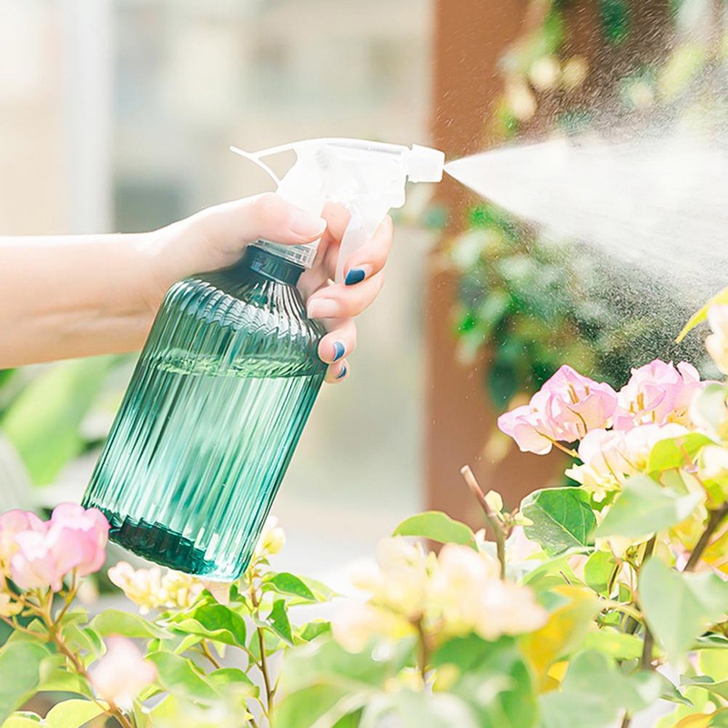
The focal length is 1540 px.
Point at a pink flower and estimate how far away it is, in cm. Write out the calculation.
Pixel: (560, 412)
Opposite edges: (507, 434), (613, 389)
Span in pixels = √((613 - 507)² + (434 - 389)²) = 115 px
Real span ≈ 4.9 cm
Distance = focal length · real span / span in pixels = 1540 · 4.9 / 115 = 65.6 cm
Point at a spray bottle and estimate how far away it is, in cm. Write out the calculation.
Pixel: (236, 376)
Opposite edges: (141, 554), (359, 143)
Span in pixels = √((359 - 141)² + (554 - 143)²) = 465 px
Real span ≈ 22.5 cm
Distance = focal length · real span / span in pixels = 1540 · 22.5 / 465 = 74.5 cm
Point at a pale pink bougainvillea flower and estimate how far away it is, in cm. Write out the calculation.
Pixel: (618, 455)
Opposite edges: (574, 479), (682, 425)
Span in pixels = √((682 - 574)² + (479 - 425)²) = 121 px
Real span ≈ 4.6 cm
Distance = focal length · real span / span in pixels = 1540 · 4.6 / 121 = 58.5 cm
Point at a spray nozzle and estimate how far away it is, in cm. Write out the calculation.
Pixel: (347, 184)
Opposite edges: (285, 198), (443, 164)
Span in pixels = √((443 - 285)² + (198 - 164)²) = 162 px
Real span ≈ 7.7 cm
Distance = focal length · real span / span in pixels = 1540 · 7.7 / 162 = 73.2 cm
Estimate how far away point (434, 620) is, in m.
0.475
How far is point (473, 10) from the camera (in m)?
1.030
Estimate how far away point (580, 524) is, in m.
0.624
